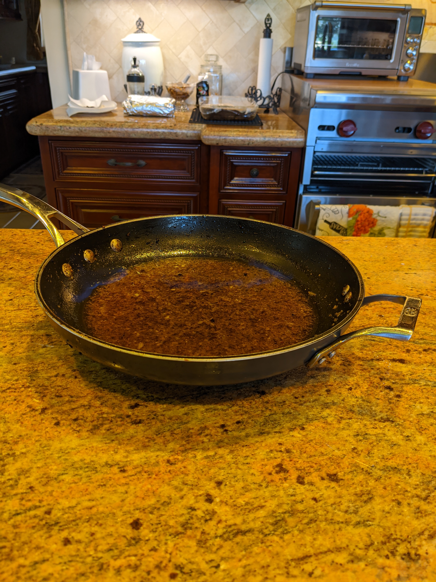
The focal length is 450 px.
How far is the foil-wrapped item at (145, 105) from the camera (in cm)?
193.6
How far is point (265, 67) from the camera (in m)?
2.05
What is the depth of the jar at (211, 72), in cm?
211.7
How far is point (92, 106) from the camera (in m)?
1.87
